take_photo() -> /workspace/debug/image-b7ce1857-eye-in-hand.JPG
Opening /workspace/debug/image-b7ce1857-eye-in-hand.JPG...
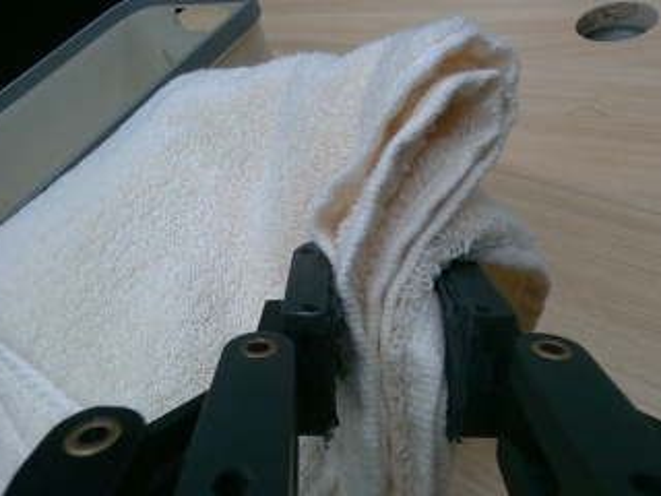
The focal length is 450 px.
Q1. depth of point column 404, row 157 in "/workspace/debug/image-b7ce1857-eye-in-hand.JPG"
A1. Estimated at 0.083 meters.

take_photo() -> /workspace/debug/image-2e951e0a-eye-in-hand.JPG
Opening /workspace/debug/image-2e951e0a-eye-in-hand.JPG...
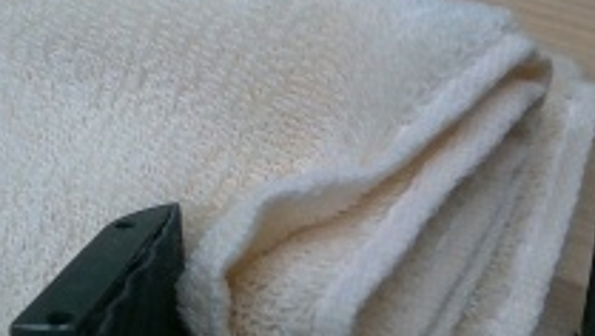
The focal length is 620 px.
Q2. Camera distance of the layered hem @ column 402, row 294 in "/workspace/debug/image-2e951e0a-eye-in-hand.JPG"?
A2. It's 0.086 meters away.

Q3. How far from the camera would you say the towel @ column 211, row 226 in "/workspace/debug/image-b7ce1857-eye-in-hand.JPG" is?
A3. Its depth is about 0.116 meters.

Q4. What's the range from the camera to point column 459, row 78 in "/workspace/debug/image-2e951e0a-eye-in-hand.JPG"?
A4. Close to 0.086 meters.

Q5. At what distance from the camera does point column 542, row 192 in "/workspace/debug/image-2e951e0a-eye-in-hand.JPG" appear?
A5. Roughly 0.099 meters from the viewpoint.

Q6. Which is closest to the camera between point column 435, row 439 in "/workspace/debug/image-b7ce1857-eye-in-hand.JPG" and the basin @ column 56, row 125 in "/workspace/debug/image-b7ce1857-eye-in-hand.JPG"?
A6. Going with point column 435, row 439 in "/workspace/debug/image-b7ce1857-eye-in-hand.JPG".

